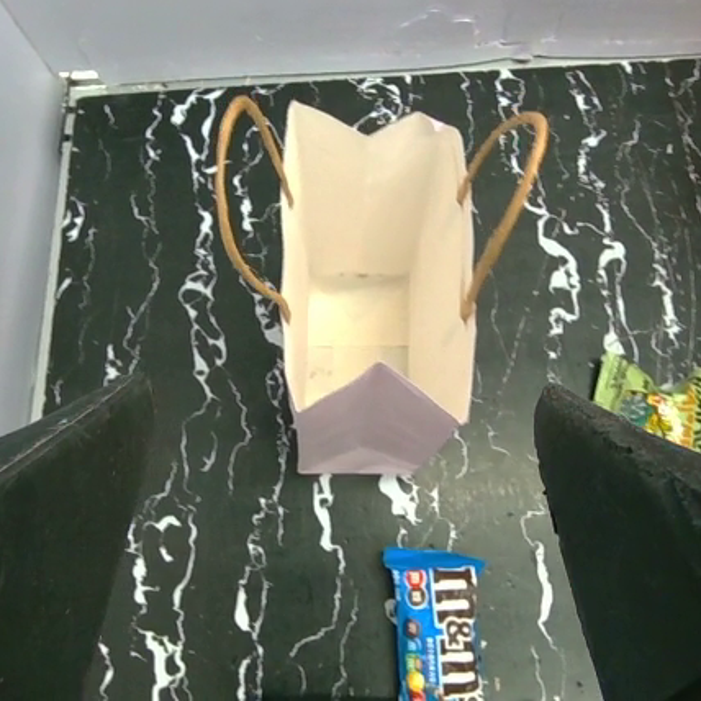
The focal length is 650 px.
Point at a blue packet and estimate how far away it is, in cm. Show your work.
Pixel: (434, 582)
Endpoints: (397, 624), (475, 624)
Size in pixels = 475 − 397 = 78 px
Real size ≈ 4.7 cm
Distance = focal length × real size / size in pixels = 650 × 4.7 / 78 = 39.2 cm
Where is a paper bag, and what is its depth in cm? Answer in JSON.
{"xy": [380, 279], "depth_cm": 48.7}
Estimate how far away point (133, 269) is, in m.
0.504
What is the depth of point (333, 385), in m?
0.466
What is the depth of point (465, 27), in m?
0.540
